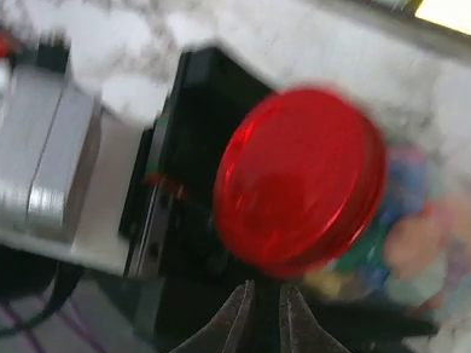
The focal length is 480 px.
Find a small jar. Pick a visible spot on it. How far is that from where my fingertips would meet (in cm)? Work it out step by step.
Where the fingertips would meet: at (269, 296), depth: about 14.9 cm
Small jar: at (352, 215), depth: about 13.9 cm
Forward = object depth - fingertip depth = 13.9 - 14.9 = -1.0 cm
Right of the fingertips: about 2.5 cm
Down from the fingertips: about -2.5 cm
Total distance = sqrt(forward^2 + right^2 + down^2) = sqrt((-1.0)^2 + 2.5^2 + (-2.5)^2) = 3.7 cm
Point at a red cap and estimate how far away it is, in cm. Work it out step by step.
Pixel: (301, 175)
Edge pixels: (257, 266), (341, 98)
Apparent span = sqrt((341 - 257)^2 + (266 - 98)^2) = 188 px
Real span: about 5.9 cm
Distance from the camera = focal length * real span / apparent span = 480 * 5.9 / 188 = 15.1 cm
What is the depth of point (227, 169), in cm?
16.9
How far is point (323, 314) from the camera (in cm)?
18.6
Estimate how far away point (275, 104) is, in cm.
16.5
